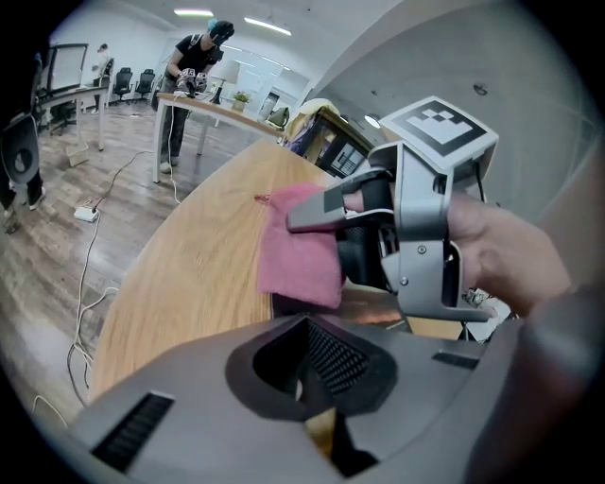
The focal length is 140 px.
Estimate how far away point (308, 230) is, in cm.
13.8
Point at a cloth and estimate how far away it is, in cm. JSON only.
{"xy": [301, 250], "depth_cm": 13.8}
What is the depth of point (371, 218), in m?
0.11
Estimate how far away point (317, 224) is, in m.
0.13
